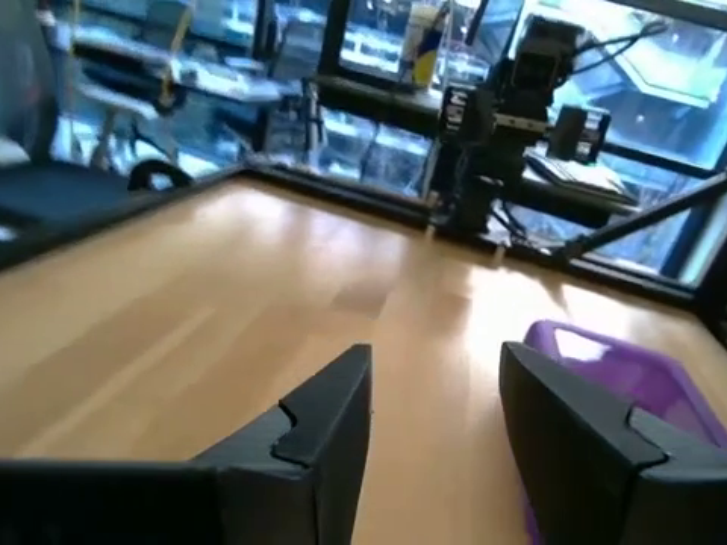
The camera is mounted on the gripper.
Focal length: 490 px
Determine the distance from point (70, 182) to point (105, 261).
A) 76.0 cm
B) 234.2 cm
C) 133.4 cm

C

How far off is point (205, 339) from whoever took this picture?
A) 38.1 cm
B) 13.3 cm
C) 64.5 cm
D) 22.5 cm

A

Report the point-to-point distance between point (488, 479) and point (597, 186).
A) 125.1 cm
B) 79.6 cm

B

